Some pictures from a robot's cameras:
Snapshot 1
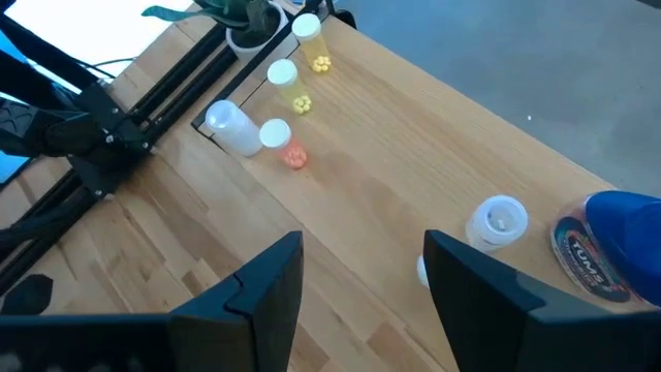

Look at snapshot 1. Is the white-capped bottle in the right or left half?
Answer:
Left.
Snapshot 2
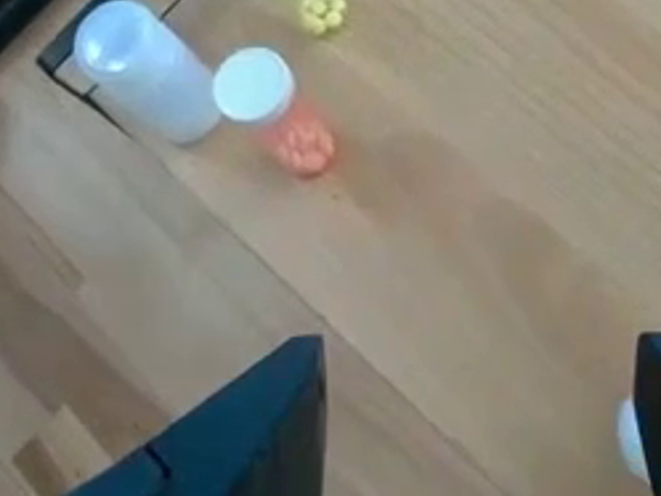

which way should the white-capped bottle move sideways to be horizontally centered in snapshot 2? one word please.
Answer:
Right.
